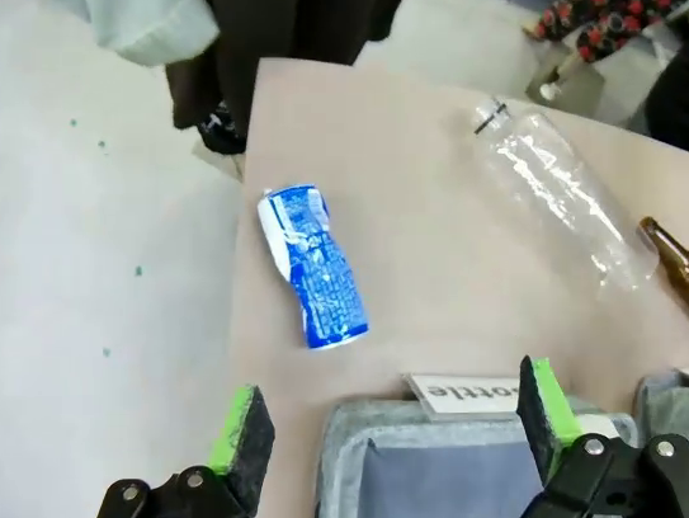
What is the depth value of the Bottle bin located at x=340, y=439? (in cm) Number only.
30.7
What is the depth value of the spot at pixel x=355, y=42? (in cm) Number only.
58.5
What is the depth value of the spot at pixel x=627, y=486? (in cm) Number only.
8.1
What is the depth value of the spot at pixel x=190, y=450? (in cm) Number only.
113.1
